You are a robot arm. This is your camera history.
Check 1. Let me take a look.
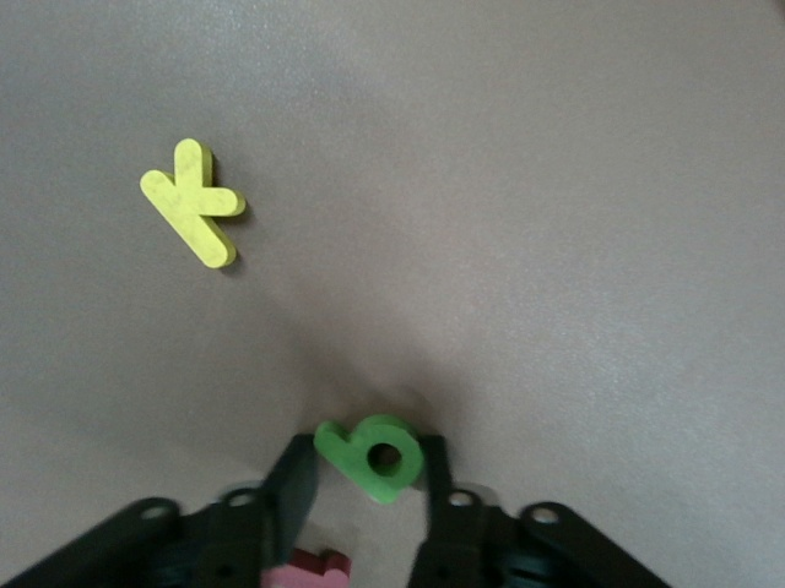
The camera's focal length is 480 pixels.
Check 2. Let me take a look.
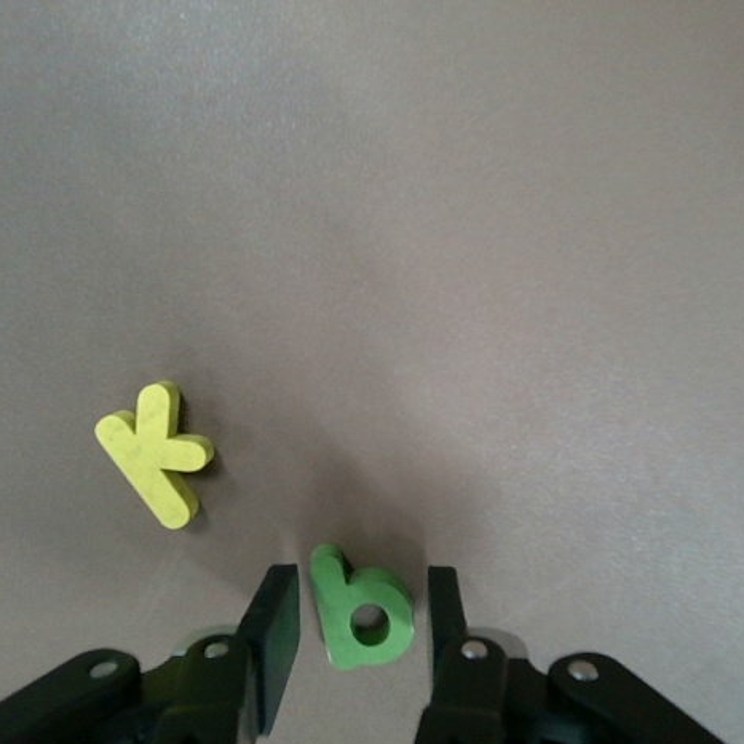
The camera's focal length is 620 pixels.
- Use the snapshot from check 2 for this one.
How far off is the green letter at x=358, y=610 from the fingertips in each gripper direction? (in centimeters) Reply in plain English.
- Move the gripper 0.1 centimetres left, 0.4 centimetres up and 0.0 centimetres forward.
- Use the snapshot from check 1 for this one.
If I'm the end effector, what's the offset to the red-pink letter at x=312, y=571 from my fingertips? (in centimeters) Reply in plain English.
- Shift 1.7 centimetres left, 2.6 centimetres down and 1.3 centimetres back.
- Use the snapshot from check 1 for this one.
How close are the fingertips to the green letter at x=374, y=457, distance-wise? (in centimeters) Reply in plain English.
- Around 1.8 centimetres to the green letter at x=374, y=457.
